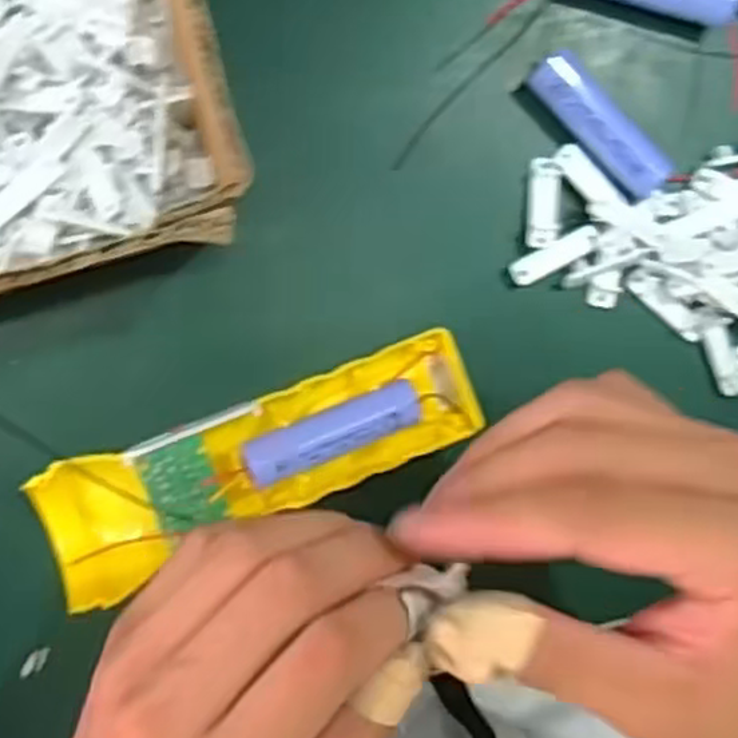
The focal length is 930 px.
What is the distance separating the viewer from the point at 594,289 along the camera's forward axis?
37.6 cm

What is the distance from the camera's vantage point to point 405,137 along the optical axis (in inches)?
14.52

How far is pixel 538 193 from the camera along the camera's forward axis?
370 millimetres

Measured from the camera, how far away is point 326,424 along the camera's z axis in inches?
13.06

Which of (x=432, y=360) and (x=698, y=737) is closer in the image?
(x=698, y=737)

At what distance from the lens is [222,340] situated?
0.364 metres

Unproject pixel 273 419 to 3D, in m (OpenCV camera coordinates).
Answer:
(-0.036, 0.018, 0.343)

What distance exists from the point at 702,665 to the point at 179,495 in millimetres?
176

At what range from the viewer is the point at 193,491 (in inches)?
12.91

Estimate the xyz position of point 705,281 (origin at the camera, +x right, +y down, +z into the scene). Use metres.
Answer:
(0.132, -0.035, 0.373)

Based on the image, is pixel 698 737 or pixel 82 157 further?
pixel 82 157

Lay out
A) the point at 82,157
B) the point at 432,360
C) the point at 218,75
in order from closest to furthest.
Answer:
the point at 218,75, the point at 82,157, the point at 432,360

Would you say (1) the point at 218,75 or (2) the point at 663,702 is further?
(1) the point at 218,75

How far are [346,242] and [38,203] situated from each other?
120 millimetres

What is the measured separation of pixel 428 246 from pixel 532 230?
0.041 metres

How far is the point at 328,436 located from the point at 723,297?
16.8cm

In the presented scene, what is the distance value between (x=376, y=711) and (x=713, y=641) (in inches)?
3.32

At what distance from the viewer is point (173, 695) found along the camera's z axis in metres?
0.221

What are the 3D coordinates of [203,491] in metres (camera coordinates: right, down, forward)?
(-0.059, 0.043, 0.329)

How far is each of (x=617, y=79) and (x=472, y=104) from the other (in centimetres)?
6.4

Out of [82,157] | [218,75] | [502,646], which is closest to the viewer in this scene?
[502,646]

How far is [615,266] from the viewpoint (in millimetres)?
373

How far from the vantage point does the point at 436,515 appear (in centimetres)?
24.1
